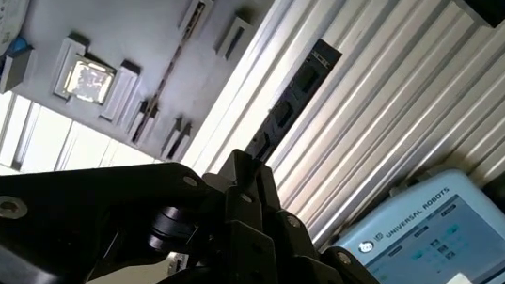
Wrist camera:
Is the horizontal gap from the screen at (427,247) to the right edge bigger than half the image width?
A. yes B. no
B. no
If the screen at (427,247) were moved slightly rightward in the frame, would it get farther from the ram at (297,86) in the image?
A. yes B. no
A. yes
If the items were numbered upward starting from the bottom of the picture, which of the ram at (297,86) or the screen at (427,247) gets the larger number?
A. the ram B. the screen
A. the ram
